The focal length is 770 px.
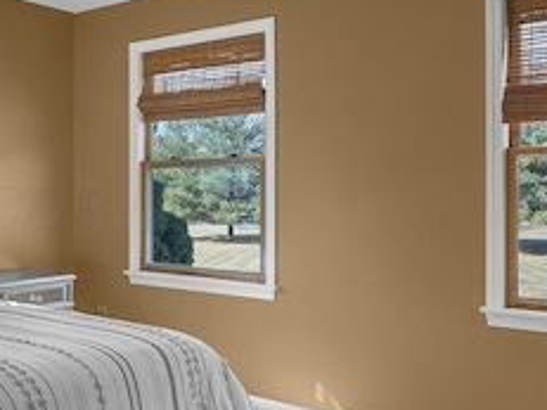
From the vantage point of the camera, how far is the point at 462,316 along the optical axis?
393cm

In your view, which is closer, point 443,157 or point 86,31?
point 443,157

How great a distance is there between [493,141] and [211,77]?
1683mm

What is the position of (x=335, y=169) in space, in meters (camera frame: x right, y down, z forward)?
(0.30, -0.19, 4.27)

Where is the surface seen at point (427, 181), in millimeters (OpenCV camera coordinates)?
(708, -115, 4006)

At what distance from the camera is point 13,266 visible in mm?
4793

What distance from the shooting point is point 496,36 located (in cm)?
385

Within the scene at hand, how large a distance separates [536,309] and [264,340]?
1425 mm

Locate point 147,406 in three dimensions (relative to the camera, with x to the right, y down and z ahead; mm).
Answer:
(-433, 691, 2596)

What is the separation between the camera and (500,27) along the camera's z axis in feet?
12.7

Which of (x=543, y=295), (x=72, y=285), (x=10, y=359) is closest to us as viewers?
(x=10, y=359)

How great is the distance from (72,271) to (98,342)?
8.79 ft

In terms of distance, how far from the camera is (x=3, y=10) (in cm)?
467

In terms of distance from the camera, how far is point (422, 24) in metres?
4.02

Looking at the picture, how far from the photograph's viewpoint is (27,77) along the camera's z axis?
4.85m

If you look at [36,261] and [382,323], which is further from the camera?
[36,261]

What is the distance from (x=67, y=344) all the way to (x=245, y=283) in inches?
80.5

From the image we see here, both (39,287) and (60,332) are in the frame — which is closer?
(60,332)

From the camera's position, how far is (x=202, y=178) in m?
4.87

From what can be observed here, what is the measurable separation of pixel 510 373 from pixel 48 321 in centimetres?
213

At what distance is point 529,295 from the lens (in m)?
3.90

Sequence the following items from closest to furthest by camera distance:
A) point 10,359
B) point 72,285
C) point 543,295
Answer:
point 10,359, point 543,295, point 72,285

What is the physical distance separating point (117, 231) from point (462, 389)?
234 centimetres
